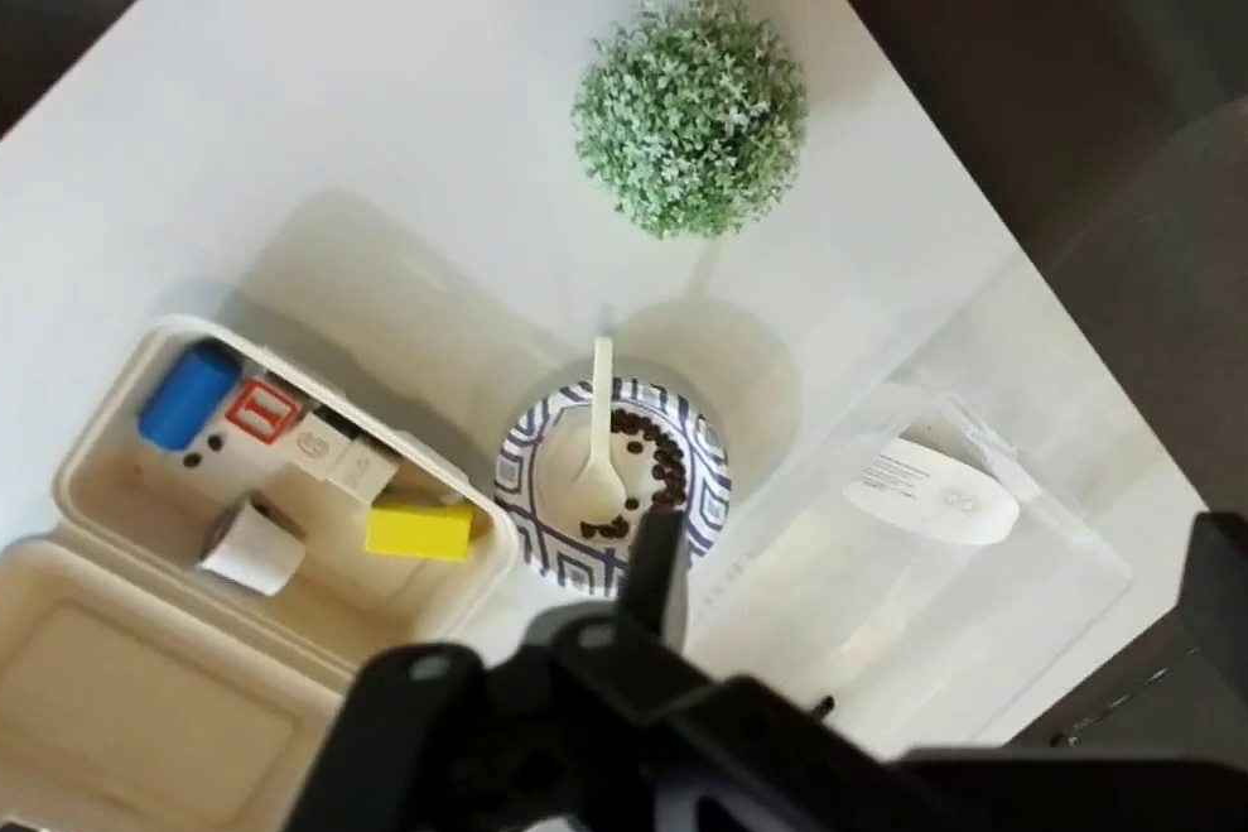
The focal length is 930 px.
[request] In the real world, how wide is the white k-cup? Answer in cm.
[reply] 5.3cm
[request] Estimate the camera's range to the white k-cup. Answer in cm.
[reply] 55.9cm
[request] How far are the white k-cup at (254, 551) and the beige fibre clamshell box at (359, 573) from each other? Answer in cm.
[reply] 7.5cm
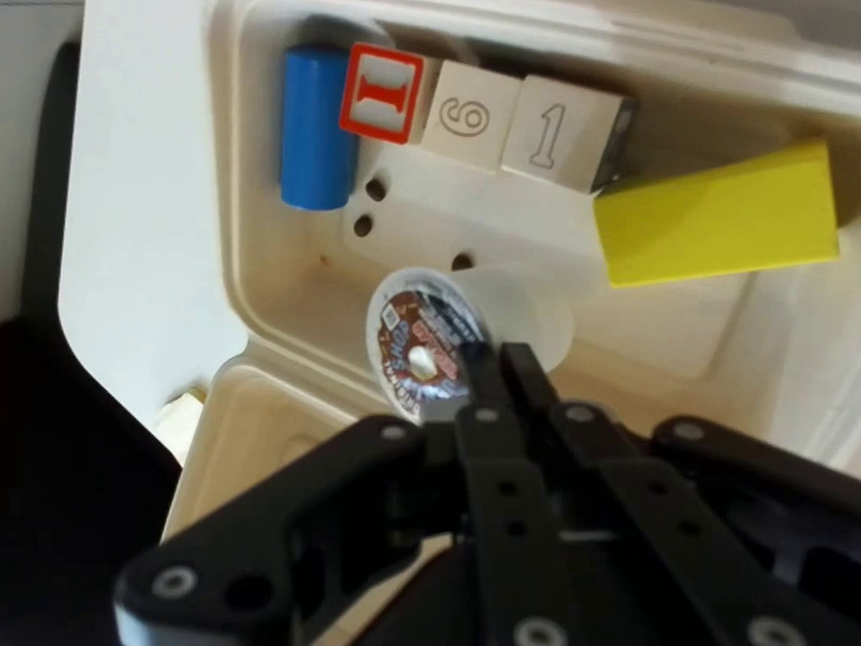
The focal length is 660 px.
[request] In the real world, how wide is the yellow block? Answer in cm.
[reply] 3.0cm
[request] Estimate the camera's range to the printed brown foil lid. Answer in cm.
[reply] 17.1cm
[request] How far are the yellow block at (721, 215) and the printed brown foil lid at (412, 341) from each other? Answer in cm.
[reply] 9.6cm
